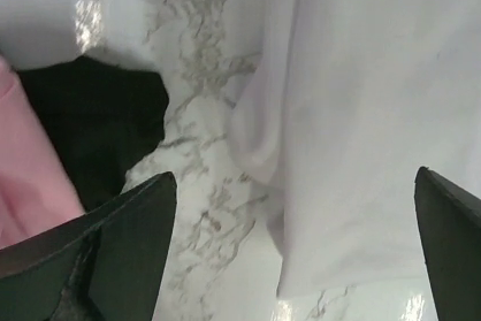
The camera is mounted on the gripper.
[request] How far is the fingertip position from the cloth at (467, 36) in cm? Reply in plain English.
[reply] The cloth at (467, 36) is located 12.6cm from the end effector's fingertips.
